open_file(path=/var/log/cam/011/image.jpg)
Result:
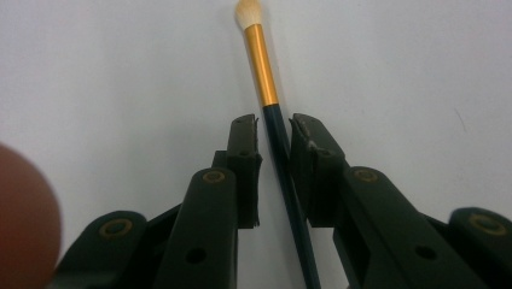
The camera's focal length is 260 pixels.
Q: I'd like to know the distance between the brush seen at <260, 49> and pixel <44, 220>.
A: Somewhere around 11.7 centimeters.
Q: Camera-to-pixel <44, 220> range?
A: 11.0 centimeters.
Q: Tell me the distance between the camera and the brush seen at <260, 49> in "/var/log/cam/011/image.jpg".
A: The camera is 11.4 centimeters from the brush seen at <260, 49> in "/var/log/cam/011/image.jpg".
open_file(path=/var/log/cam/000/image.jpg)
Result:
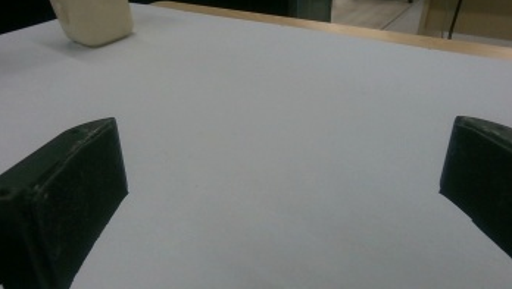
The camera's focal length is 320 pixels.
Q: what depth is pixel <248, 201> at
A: It's roughly 20.0 centimeters from the lens.
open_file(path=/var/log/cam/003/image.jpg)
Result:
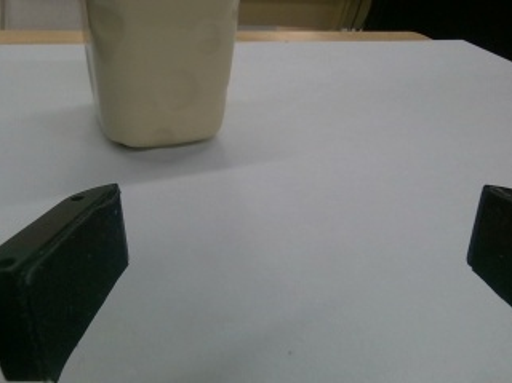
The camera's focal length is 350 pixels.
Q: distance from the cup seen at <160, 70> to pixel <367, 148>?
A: I get 17.5 centimeters.
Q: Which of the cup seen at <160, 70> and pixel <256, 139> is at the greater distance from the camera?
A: It would be pixel <256, 139>.
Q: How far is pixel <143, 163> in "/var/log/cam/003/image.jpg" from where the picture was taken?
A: Pixel <143, 163> in "/var/log/cam/003/image.jpg" sits about 22.7 centimeters away.
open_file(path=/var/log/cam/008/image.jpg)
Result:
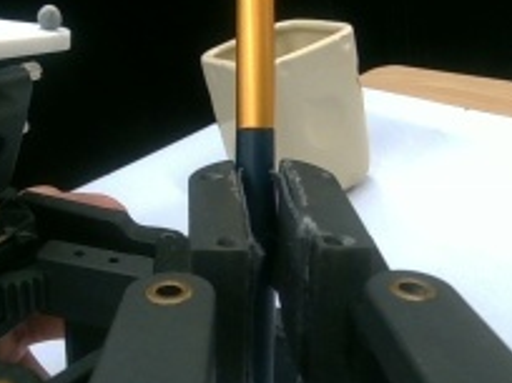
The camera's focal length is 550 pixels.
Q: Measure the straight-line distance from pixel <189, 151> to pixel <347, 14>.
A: Around 93.1 centimeters, point to point.
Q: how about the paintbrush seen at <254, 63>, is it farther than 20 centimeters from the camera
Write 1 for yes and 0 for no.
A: 0
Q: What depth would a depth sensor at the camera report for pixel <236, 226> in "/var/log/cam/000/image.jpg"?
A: 18.5 centimeters.
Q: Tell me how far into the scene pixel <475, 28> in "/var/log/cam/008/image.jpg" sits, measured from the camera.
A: Roughly 137.0 centimeters.
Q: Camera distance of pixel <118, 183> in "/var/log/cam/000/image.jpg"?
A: 8.8 centimeters or so.
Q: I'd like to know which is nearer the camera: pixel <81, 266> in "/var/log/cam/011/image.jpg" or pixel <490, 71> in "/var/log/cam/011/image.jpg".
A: The closer one is pixel <81, 266> in "/var/log/cam/011/image.jpg".
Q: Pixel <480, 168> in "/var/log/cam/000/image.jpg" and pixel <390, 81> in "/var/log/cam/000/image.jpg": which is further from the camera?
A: It's pixel <390, 81> in "/var/log/cam/000/image.jpg".
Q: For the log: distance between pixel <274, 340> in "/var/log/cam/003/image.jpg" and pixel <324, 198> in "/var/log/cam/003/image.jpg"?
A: Approximately 10.6 centimeters.
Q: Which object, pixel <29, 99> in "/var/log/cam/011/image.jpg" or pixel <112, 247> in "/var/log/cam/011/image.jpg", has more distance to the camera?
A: Pixel <29, 99> in "/var/log/cam/011/image.jpg" is further.
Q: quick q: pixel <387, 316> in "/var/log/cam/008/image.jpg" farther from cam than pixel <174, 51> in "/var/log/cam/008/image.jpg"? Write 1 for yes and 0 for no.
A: 0
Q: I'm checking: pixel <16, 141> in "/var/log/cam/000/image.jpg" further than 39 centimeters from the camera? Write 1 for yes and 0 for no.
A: 0
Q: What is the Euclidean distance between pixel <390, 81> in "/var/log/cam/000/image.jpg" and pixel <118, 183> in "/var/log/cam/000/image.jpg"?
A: My estimate is 28.8 centimeters.
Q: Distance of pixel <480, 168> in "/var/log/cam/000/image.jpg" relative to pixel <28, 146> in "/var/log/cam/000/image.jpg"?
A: I'd say 30.7 centimeters.
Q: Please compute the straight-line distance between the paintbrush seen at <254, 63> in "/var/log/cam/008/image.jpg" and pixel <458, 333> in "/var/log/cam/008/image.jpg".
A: Roughly 6.7 centimeters.
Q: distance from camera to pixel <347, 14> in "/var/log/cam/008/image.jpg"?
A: Roughly 131.6 centimeters.
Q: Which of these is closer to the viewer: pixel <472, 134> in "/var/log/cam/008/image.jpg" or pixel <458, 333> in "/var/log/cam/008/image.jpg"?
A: Pixel <458, 333> in "/var/log/cam/008/image.jpg" is closer to the camera.
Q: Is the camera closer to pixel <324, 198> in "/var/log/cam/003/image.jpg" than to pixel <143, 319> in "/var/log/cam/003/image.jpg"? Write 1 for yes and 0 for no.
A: 0
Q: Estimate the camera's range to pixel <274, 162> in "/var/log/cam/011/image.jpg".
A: Estimated at 11.8 centimeters.
